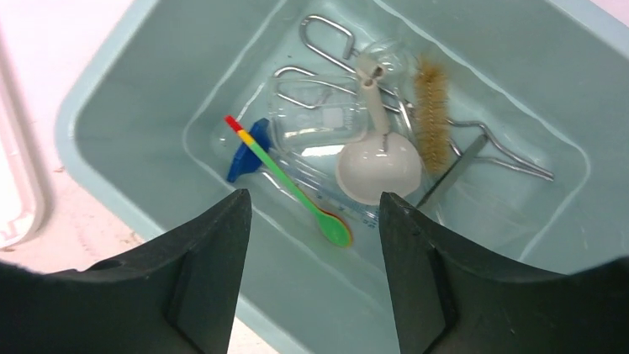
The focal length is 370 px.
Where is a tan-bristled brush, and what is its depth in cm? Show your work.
Pixel: (431, 114)
Endpoints: (428, 58), (434, 174)
Apparent size = sqrt((434 - 428)^2 + (174 - 58)^2) = 116 px
Physical size ≈ 9.3 cm
Depth = focal length * physical size / apparent size = 370 * 9.3 / 116 = 29.7 cm
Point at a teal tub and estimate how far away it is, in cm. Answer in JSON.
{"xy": [135, 59], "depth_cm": 18.9}
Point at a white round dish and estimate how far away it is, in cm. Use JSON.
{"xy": [378, 168], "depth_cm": 29.4}
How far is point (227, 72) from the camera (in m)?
0.284
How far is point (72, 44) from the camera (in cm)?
33.5
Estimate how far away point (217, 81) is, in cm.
27.9
